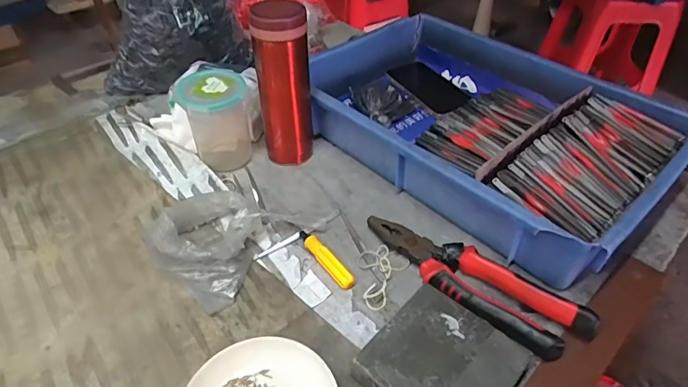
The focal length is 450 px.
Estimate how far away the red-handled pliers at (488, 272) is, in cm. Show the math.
Opposite edges: (366, 221), (590, 340)
True span across the view ≈ 23.9 cm
Apparent span = √((590 − 366)² + (340 − 221)²) = 254 px
Distance = focal length × true span ÷ apparent span = 450 × 23.9 ÷ 254 = 42.3 cm
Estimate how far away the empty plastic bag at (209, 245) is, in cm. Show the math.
Opposite edges: (146, 226), (232, 303)
True span across the view ≈ 11.7 cm
Apparent span = √((232 − 146)² + (303 − 226)²) = 115 px
Distance = focal length × true span ÷ apparent span = 450 × 11.7 ÷ 115 = 45.8 cm
